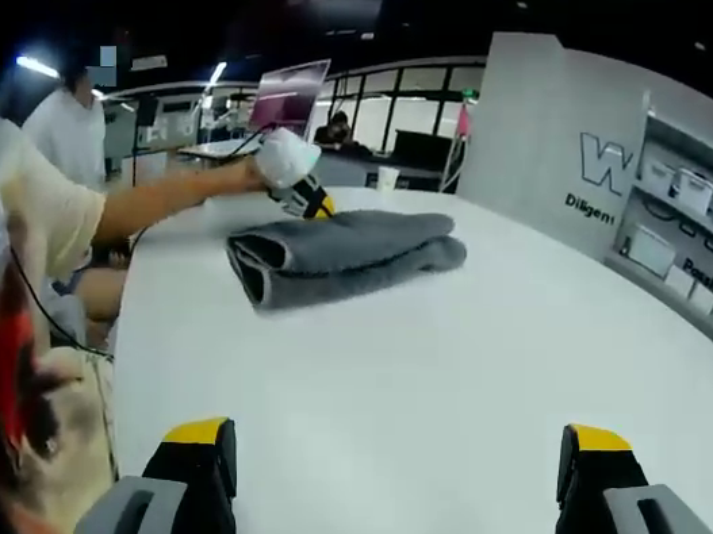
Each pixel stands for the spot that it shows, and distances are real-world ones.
Could you work out the distance between pixel x=341, y=164 and pixel x=241, y=92? Use a full sentence.
Answer:
Between pixel x=341, y=164 and pixel x=241, y=92, the distance is 4458 millimetres.
Pixel x=306, y=148 or pixel x=522, y=160, which one's closer? Use a full sentence.
Answer:
From the camera's viewpoint, the closer of pixel x=522, y=160 and pixel x=306, y=148 is pixel x=306, y=148.
Compare the depth of pixel x=196, y=212 and pixel x=158, y=185; which is closer to the camera? Use a full sentence.
Answer:
The nearer to the camera, of pixel x=196, y=212 and pixel x=158, y=185, is pixel x=158, y=185.
In terms of distance from the camera, does pixel x=241, y=92 exceed pixel x=299, y=183?
Answer:
Yes.
